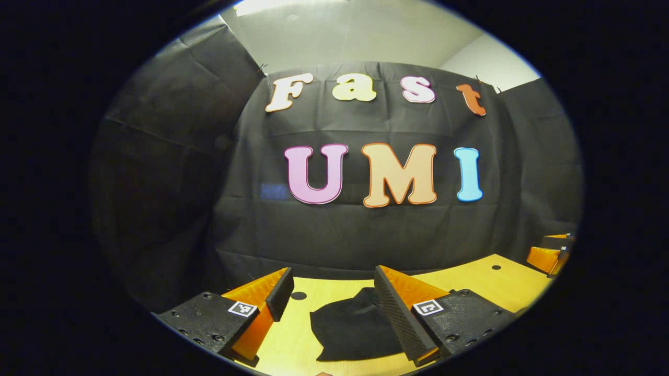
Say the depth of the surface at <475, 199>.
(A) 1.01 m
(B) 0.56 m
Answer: B
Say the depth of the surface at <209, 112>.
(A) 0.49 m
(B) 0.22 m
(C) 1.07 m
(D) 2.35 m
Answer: A
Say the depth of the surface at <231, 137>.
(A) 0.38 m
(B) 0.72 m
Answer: B
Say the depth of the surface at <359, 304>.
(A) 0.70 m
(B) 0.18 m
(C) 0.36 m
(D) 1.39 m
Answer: C
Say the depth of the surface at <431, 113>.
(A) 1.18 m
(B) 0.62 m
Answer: B
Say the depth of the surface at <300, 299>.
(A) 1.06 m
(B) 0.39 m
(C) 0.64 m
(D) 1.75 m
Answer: B
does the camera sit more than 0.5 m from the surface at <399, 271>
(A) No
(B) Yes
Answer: B
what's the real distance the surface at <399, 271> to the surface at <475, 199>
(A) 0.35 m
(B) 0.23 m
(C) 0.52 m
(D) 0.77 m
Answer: C
